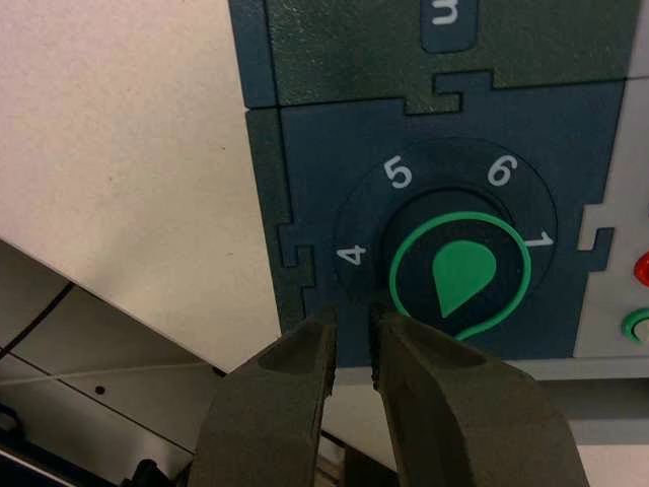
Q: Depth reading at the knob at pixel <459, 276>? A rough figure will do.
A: 0.13 metres
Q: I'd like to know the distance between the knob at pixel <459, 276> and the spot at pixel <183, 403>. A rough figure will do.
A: 0.40 metres
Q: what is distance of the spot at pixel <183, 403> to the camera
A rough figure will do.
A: 0.44 metres
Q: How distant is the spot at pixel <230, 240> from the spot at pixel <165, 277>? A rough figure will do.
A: 0.05 metres
